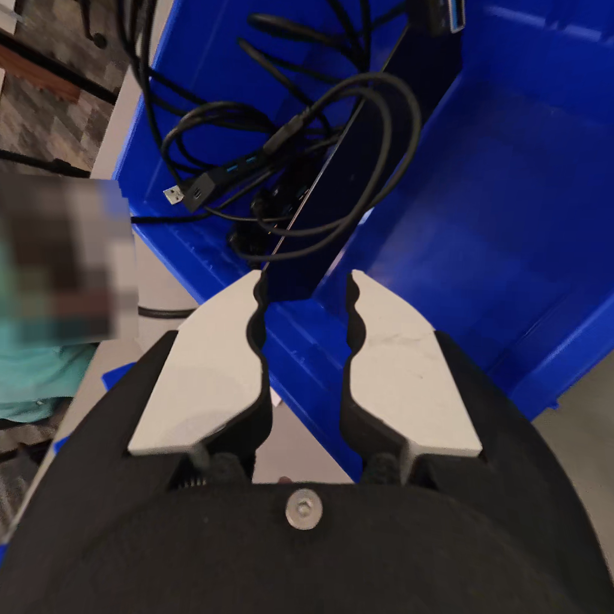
**does the grey tabletop at pixel x=609, y=457 exceed 10 cm in distance from the camera**
yes

**Give me the direct distance from the grey tabletop at pixel x=609, y=457 to the blue-lined socket at pixel x=444, y=6. Tell me briefly.**
Straight line: 22.9 cm.

**The bare silver USB plug at pixel x=174, y=195 and the deep blue plastic bin at pixel x=555, y=180: which of them is farther from the lens? Answer in a sentence.**
The bare silver USB plug is the more distant one.

**From where this photo was taken, how far away is point x=74, y=161? Answer in a sentence.**
Point x=74, y=161 sits about 199.9 cm away.

**does the camera sit more than 7 cm from point x=609, y=325**
yes

